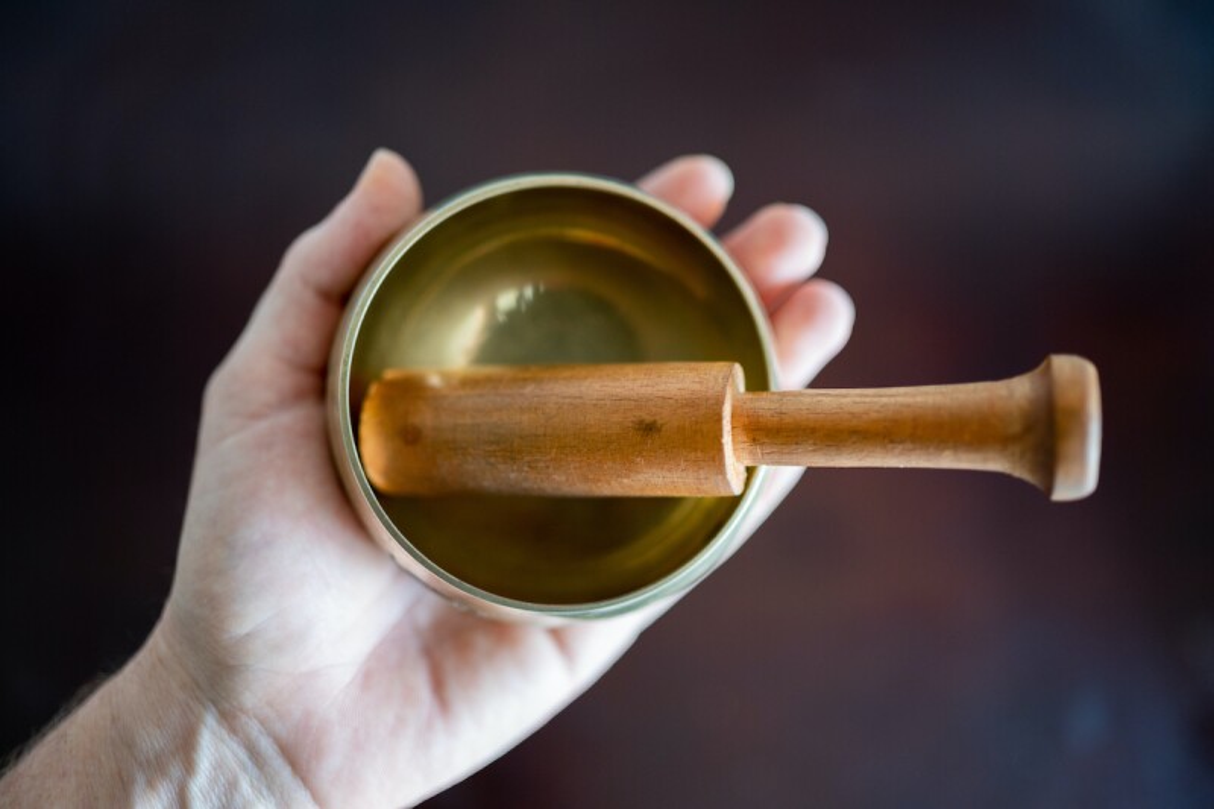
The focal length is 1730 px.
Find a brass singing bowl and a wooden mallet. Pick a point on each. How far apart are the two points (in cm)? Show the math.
Brass singing bowl: pixel (548, 314), depth: about 35.2 cm
Wooden mallet: pixel (710, 428), depth: about 29.8 cm
Offset in the image plane: about 3.7 cm
Depth offset = 35.2 - 29.8 = 5.4 cm
Straight-line distance = sqrt(offset in the image plane^2 + depth offset^2) = sqrt(3.7^2 + 5.4^2) = 6.5 cm
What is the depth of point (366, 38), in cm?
41.8
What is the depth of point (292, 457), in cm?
33.9
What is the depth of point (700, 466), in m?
0.301
